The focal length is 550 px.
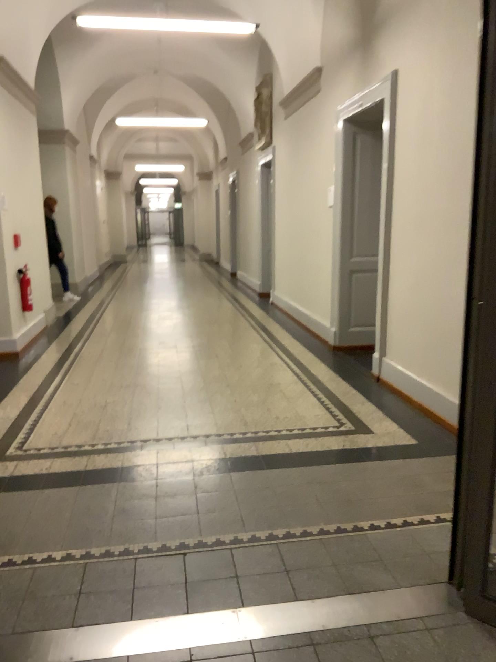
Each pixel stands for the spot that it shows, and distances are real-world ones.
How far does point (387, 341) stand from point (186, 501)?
8.37ft

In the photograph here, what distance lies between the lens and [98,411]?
3.96 metres

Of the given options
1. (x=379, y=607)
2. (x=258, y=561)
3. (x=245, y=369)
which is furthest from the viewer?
(x=245, y=369)

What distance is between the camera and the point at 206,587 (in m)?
2.07

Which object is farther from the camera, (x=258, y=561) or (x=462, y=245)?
(x=462, y=245)

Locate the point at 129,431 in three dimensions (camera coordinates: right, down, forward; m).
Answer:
(-0.77, 0.70, 3.60)

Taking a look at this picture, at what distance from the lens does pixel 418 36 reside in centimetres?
398

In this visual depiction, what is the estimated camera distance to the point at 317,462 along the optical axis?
10.3 feet

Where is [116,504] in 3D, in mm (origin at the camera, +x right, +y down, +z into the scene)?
(-634, 876, 2688)

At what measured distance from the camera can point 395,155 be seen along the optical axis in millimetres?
4328

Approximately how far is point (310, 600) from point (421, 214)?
2.88m

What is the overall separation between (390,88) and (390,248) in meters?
1.30

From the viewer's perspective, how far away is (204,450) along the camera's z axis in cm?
332

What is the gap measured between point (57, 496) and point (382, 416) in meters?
2.17

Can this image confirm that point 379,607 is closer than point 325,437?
Yes

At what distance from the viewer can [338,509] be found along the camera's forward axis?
2.63 meters

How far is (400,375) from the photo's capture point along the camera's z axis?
14.5ft

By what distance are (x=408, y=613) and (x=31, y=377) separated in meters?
3.77

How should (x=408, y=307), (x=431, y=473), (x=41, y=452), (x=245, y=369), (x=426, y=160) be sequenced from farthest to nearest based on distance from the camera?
1. (x=245, y=369)
2. (x=408, y=307)
3. (x=426, y=160)
4. (x=41, y=452)
5. (x=431, y=473)

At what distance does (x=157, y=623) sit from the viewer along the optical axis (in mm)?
1891

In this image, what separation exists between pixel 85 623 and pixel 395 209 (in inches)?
140

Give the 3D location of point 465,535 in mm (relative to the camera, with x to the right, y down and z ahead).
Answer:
(772, 748, 1960)

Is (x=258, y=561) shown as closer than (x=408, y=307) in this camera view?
Yes
